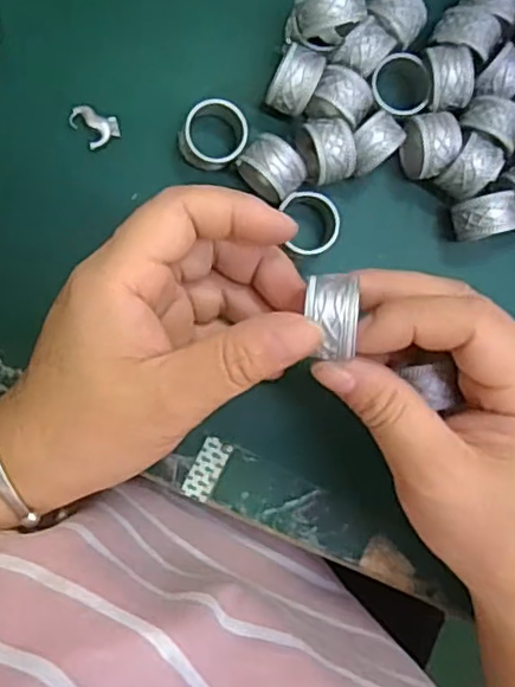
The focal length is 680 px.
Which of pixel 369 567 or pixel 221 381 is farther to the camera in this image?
pixel 369 567

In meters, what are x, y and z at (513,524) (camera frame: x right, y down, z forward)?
(0.080, 0.057, 0.229)

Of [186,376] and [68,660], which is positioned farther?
[186,376]

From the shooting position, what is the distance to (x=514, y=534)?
23.0 cm

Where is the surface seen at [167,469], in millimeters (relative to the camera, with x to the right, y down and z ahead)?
(-41, 56, 305)

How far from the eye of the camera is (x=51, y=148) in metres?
0.289

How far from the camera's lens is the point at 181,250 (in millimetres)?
224

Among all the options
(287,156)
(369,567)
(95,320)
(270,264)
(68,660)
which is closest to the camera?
(68,660)

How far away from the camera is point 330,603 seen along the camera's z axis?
0.329 m

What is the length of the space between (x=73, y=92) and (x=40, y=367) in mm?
142

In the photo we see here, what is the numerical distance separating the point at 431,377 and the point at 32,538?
14.8cm

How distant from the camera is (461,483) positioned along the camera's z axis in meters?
0.230

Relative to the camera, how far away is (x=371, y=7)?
0.294 meters

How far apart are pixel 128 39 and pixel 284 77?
76mm

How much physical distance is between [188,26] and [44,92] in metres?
0.073

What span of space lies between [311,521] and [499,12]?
236 mm

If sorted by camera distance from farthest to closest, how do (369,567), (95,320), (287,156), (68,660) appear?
(369,567)
(287,156)
(95,320)
(68,660)

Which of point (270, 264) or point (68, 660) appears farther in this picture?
point (270, 264)

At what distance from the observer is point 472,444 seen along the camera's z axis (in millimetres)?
233

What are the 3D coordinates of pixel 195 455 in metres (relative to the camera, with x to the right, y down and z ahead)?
(-0.028, 0.050, 0.308)

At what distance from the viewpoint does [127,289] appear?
21.1 cm

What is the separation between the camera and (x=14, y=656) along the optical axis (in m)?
0.174

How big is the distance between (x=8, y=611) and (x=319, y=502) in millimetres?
163
